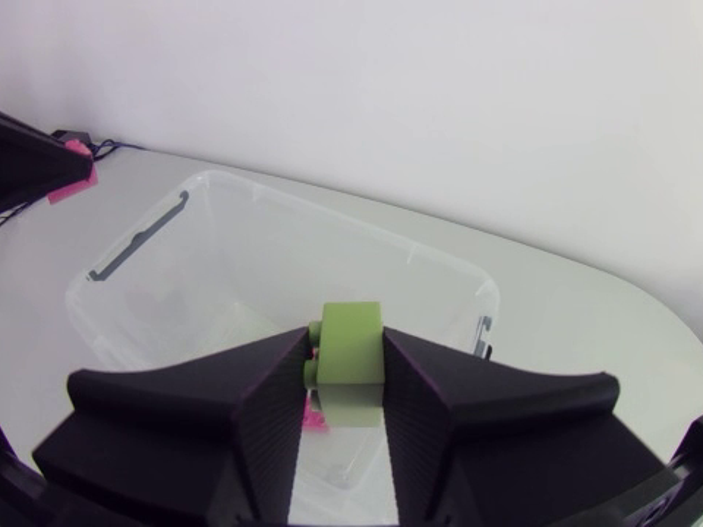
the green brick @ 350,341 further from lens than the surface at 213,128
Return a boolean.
false
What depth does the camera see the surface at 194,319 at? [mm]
about 344 mm
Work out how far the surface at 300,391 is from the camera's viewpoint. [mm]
about 87 mm
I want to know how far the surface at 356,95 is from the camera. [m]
about 0.440 m
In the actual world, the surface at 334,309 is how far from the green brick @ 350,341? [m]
about 0.012 m
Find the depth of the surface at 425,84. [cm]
about 39.4 cm
